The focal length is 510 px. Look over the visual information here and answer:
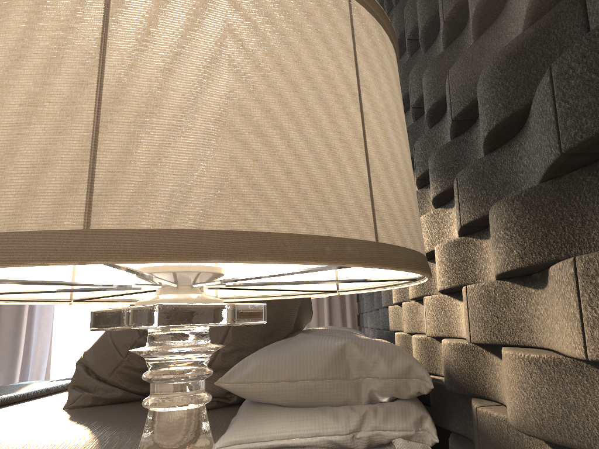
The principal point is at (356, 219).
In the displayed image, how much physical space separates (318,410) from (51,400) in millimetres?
1202

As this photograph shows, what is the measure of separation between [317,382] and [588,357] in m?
0.76

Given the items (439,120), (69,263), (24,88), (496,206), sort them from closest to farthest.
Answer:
1. (69,263)
2. (24,88)
3. (496,206)
4. (439,120)

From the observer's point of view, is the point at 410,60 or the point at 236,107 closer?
the point at 236,107

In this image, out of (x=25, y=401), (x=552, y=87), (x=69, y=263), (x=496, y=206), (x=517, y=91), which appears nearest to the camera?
(x=69, y=263)

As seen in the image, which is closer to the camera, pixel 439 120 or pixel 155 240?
pixel 155 240

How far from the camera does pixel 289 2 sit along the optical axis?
344 millimetres

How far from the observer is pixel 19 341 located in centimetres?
381

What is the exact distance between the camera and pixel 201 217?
0.28 meters

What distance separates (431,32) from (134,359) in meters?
1.30

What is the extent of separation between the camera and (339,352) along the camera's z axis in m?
1.17

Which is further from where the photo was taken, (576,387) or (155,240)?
(576,387)

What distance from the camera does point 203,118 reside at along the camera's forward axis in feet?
0.96

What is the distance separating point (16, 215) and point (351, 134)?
20 cm

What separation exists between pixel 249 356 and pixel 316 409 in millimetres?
203

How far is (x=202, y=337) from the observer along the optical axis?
46 centimetres

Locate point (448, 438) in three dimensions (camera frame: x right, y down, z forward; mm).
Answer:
(222, 530, 1243)

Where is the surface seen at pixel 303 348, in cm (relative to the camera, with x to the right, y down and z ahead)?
(-12, 30, 119)

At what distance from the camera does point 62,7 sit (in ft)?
0.97

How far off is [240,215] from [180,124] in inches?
2.4

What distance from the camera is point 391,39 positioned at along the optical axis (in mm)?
459

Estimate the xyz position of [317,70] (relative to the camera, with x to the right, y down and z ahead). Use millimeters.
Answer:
(-26, -100, 344)

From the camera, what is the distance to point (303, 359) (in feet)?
3.81
